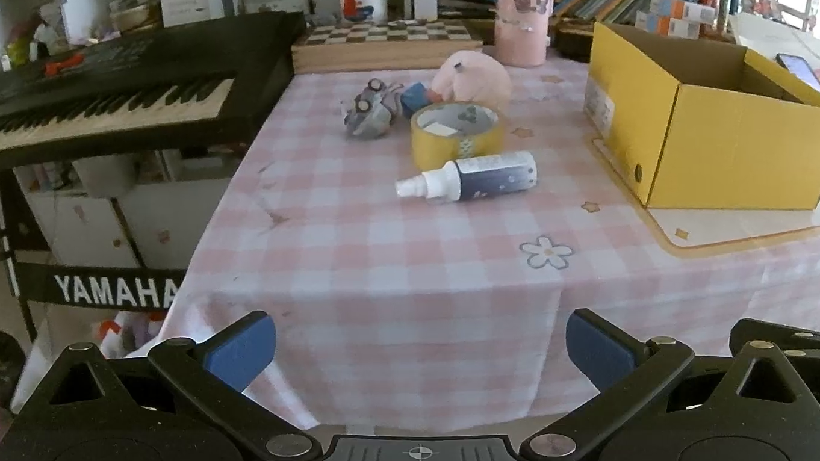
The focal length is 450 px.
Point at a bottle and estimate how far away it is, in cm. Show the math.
Location: (499, 174)
Edges: (396, 188), (536, 169)
Apparent size = sqrt((536 - 396)^2 + (188 - 169)^2) = 141 px
Real size ≈ 11.9 cm
Depth = focal length * real size / apparent size = 450 * 11.9 / 141 = 38.0 cm
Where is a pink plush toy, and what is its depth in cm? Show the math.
Location: (469, 76)
Edges: (436, 72), (511, 85)
Apparent size = sqrt((511 - 436)^2 + (85 - 72)^2) = 76 px
Real size ≈ 7.9 cm
Depth = focal length * real size / apparent size = 450 * 7.9 / 76 = 46.8 cm
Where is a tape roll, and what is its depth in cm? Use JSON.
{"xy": [432, 139], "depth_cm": 39.1}
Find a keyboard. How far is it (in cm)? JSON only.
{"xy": [195, 84], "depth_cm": 58.9}
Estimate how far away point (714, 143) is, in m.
0.32
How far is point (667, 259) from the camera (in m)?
0.31
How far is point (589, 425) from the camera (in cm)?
6.3
